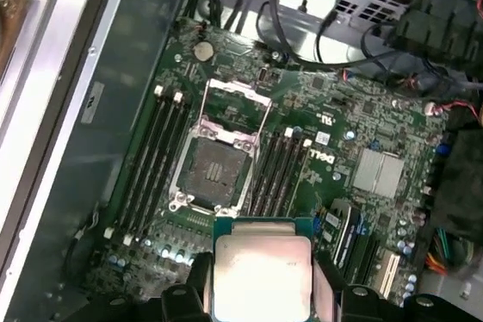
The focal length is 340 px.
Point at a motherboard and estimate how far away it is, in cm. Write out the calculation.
Pixel: (245, 133)
Opposite edges: (128, 152), (414, 242)
Span in pixels = √((414 - 128)² + (242 - 152)²) = 300 px
Real span ≈ 30.8 cm
Distance from the camera = focal length × real span / span in pixels = 340 × 30.8 / 300 = 34.9 cm
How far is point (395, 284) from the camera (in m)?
0.343
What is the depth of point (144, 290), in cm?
34.2
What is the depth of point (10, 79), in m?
0.371
